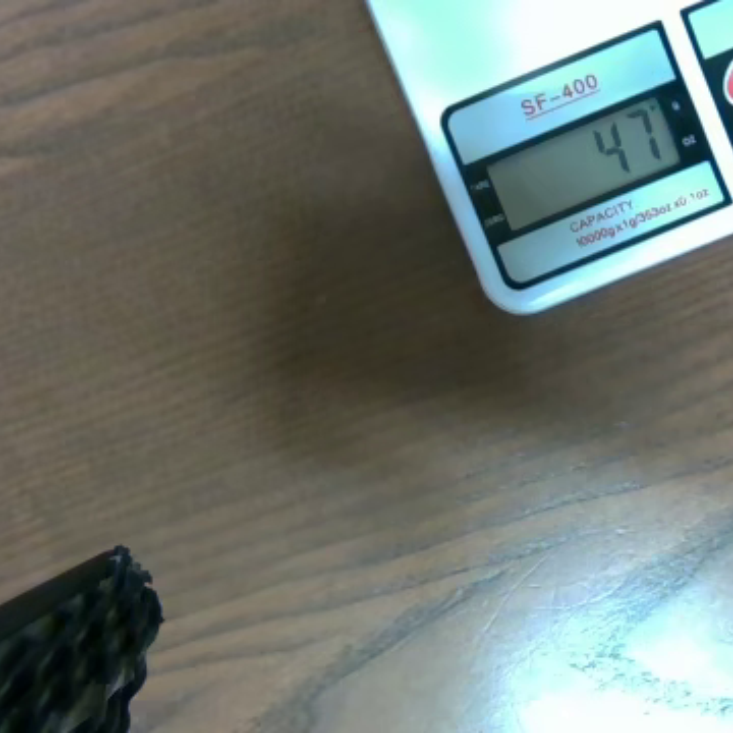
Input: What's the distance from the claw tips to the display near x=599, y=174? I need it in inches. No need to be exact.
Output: 5
